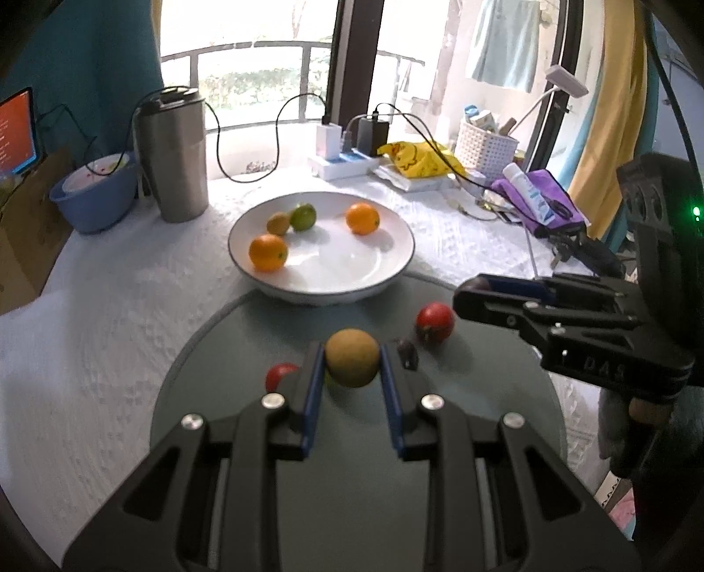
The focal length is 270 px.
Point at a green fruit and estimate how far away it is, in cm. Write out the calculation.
Location: (304, 215)
Edge pixels: (303, 203), (303, 231)
Span in pixels = 231 - 203 = 28 px
Actual span: about 2.9 cm
Distance from the camera = focal length * actual span / span in pixels = 270 * 2.9 / 28 = 28.0 cm
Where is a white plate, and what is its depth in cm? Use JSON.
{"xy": [333, 265], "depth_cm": 25.4}
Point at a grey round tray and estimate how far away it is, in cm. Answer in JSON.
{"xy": [353, 507], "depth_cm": 11.6}
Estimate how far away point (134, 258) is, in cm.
23.7
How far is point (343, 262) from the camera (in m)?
0.258
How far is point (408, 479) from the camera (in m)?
0.131
